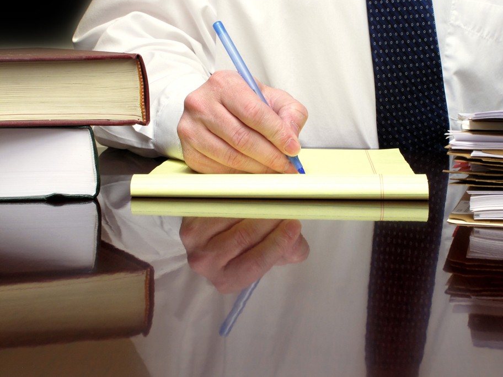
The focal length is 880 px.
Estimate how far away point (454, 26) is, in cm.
86.1
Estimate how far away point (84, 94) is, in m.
0.565
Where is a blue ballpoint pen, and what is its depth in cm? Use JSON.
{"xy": [246, 75], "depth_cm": 66.8}
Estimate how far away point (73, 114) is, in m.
0.566
